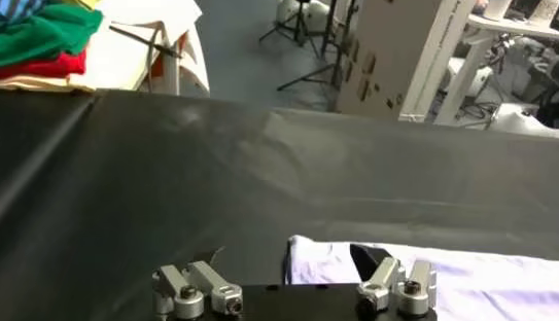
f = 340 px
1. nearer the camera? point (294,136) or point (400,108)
Point (294,136)
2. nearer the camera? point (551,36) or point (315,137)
Point (315,137)
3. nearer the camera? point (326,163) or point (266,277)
Point (266,277)
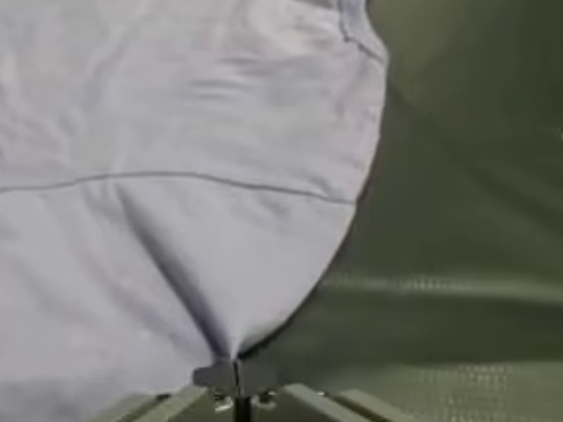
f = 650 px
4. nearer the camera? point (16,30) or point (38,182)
Point (38,182)
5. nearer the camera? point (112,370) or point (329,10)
Point (112,370)
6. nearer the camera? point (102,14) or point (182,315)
Point (182,315)
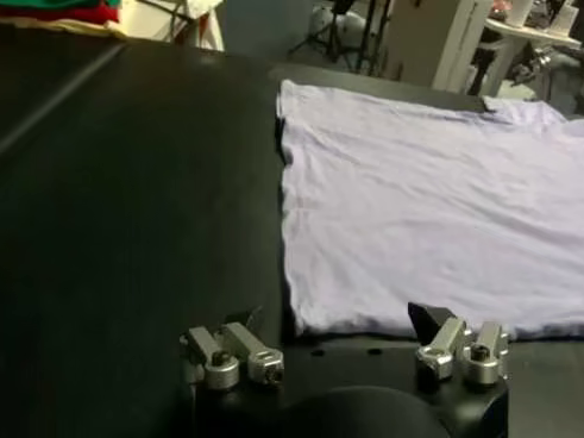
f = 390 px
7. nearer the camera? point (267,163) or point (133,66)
Point (267,163)
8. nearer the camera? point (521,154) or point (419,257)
Point (419,257)
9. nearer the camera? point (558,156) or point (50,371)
Point (50,371)
